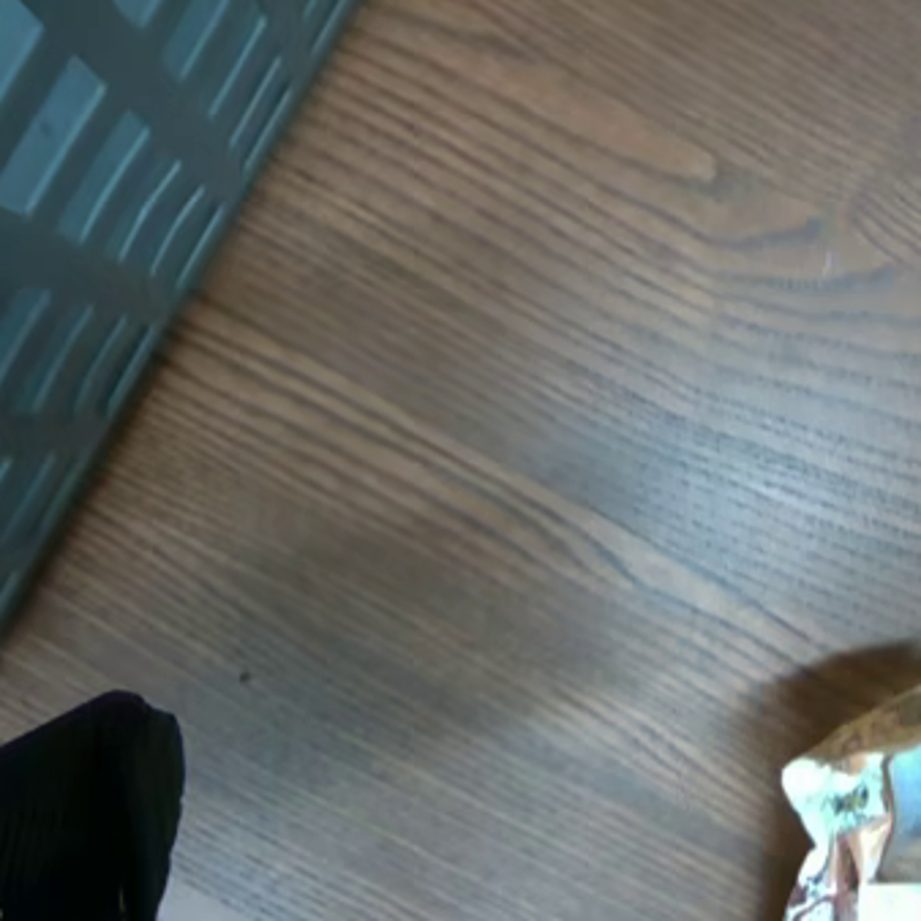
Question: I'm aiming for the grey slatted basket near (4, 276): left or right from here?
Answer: Left.

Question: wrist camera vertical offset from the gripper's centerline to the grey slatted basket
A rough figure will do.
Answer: Up: 3cm.

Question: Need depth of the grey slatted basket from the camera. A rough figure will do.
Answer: 16cm.

